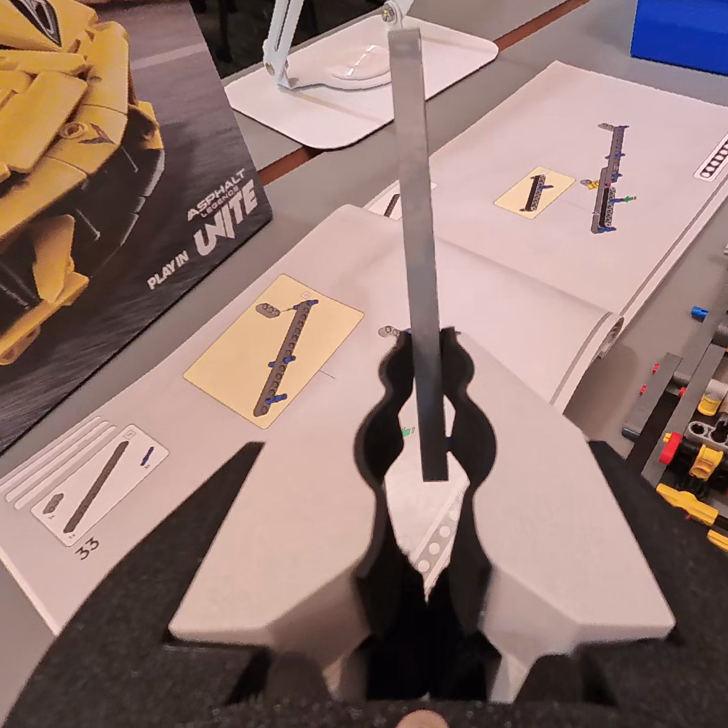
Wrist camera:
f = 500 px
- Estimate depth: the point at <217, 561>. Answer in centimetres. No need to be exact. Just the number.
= 7
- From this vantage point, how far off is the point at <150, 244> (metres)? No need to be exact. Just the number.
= 0.30
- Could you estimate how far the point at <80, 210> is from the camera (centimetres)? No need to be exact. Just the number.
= 26
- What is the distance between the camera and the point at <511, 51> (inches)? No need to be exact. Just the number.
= 19
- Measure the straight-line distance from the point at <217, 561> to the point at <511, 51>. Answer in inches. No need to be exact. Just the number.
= 21
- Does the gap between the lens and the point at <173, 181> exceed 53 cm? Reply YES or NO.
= NO
